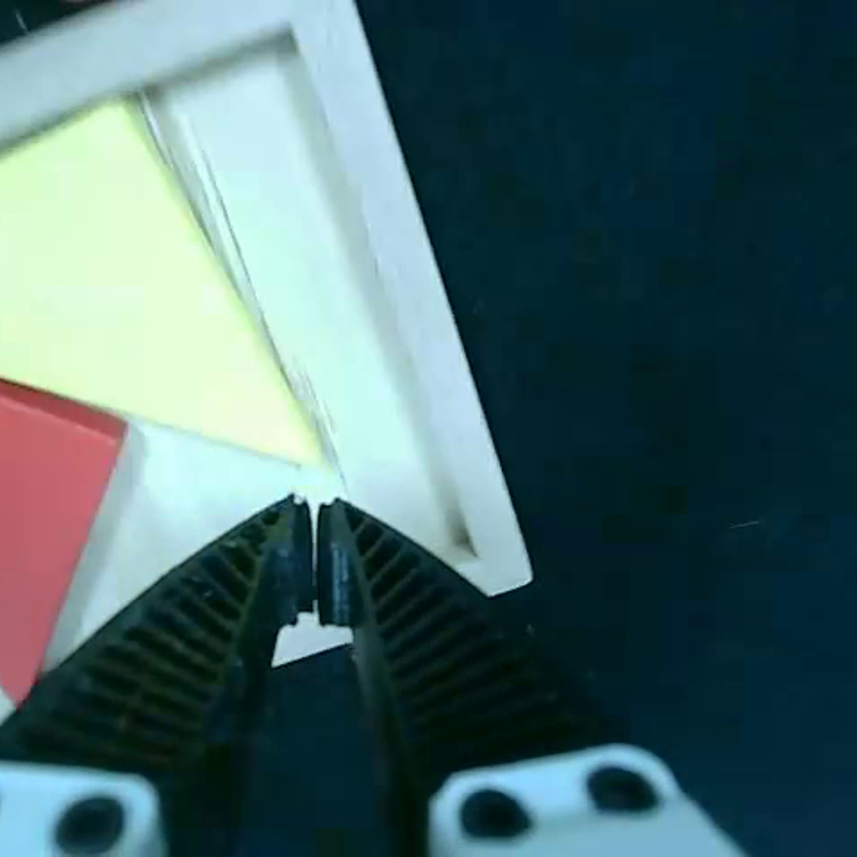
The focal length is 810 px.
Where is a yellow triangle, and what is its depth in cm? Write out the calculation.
Position in the image: (61, 272)
Edge pixels: (52, 390), (133, 107)
Apparent span = √((133 - 52)² + (390 - 107)²) = 294 px
Physical span ≈ 5.3 cm
Depth = focal length × physical span / apparent span = 810 × 5.3 / 294 = 14.6 cm
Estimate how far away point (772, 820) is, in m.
0.235
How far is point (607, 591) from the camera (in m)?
0.192
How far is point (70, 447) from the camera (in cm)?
15.4
